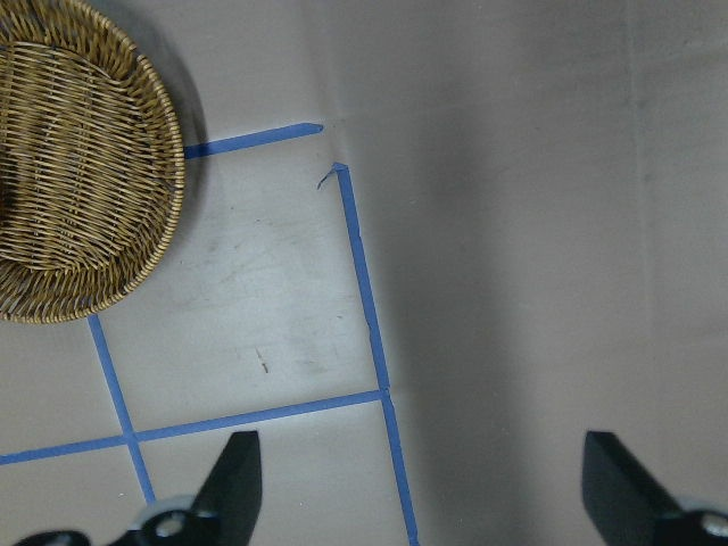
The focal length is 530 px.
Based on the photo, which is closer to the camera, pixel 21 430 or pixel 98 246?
pixel 98 246

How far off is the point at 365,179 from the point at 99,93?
215 mm

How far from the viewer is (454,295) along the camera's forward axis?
0.448 m

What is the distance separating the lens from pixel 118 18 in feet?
1.314

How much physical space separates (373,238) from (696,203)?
269 mm

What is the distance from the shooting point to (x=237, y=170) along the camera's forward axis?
425mm

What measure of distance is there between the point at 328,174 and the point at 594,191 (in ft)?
0.715

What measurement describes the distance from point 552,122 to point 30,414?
1.689 feet

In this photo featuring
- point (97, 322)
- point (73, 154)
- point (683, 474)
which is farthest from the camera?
point (683, 474)

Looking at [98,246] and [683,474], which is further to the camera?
[683,474]

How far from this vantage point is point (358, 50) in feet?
1.335

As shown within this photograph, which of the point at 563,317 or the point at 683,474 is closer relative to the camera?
the point at 563,317

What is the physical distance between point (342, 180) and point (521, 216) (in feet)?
0.492

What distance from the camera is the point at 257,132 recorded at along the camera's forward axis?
1.373ft

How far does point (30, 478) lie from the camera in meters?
0.482

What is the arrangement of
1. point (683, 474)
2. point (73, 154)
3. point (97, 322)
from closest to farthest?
1. point (73, 154)
2. point (97, 322)
3. point (683, 474)

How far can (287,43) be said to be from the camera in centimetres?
40.6

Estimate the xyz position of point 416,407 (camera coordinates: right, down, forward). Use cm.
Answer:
(4.3, 12.1, 46.9)

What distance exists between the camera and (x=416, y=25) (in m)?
0.404

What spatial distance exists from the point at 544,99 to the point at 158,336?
37.5cm

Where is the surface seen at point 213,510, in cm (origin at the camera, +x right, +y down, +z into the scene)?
(-3.3, 5.1, 11.2)

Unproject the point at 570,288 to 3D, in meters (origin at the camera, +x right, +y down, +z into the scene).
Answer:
(0.171, 0.014, 0.447)

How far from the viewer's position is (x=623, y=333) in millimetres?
456
